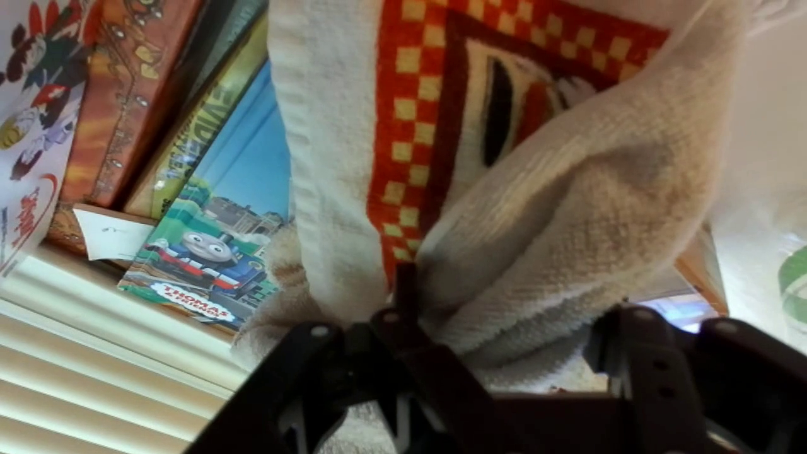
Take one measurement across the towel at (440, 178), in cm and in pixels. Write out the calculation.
True size ≈ 12.2 cm
Opposite edges: (292, 163), (707, 205)
Apparent size = sqrt((707 - 292)^2 + (205 - 163)^2) = 417 px
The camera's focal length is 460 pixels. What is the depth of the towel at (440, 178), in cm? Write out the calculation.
Distance from the camera = focal length * true size / apparent size = 460 * 12.2 / 417 = 13.5 cm
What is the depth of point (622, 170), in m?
0.12
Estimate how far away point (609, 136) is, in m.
0.11
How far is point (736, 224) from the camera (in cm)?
24.1
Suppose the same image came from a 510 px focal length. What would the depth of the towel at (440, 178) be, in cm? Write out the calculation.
Distance from the camera = focal length * true size / apparent size = 510 * 12.2 / 417 = 14.9 cm
